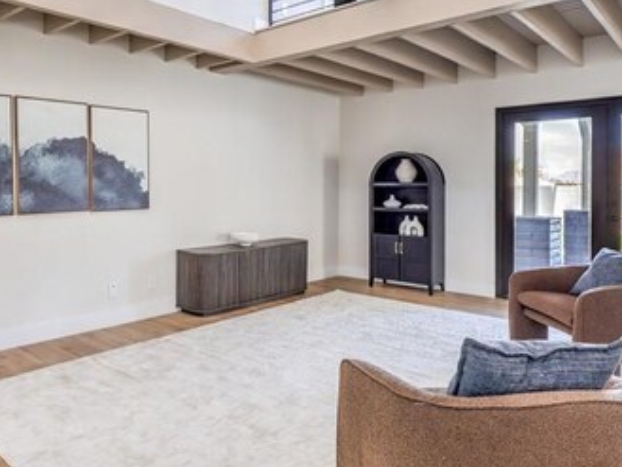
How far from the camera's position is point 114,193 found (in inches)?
181

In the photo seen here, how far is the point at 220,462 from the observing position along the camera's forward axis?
239 centimetres

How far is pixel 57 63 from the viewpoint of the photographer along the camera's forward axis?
13.6ft

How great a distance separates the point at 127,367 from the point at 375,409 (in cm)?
240

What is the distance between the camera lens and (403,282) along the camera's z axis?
21.8 feet

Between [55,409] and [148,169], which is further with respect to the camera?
[148,169]

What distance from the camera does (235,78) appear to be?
5.84 m

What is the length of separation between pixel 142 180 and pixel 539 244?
4151mm

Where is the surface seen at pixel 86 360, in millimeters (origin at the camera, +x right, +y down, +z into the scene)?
(-1607, 895, 3655)

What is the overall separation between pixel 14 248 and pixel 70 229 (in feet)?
1.64

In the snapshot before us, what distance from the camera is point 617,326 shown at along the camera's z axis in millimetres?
3432

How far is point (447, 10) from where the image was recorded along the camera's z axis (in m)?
3.89

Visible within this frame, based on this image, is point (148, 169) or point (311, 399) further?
point (148, 169)

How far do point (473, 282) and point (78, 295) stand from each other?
4.28m

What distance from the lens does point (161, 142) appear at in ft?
16.5

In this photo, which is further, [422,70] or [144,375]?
[422,70]

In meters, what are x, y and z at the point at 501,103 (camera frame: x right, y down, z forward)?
(2.02, -1.42, 6.09)

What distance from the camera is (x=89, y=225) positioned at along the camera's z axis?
14.7 feet

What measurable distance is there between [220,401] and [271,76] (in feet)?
13.6

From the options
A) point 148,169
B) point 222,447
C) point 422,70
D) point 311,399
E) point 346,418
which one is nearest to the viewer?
point 346,418

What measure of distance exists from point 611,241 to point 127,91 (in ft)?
15.6

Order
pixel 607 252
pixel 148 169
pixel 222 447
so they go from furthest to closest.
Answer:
1. pixel 148 169
2. pixel 607 252
3. pixel 222 447

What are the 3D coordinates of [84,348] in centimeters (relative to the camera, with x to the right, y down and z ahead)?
(-175, 88, 394)
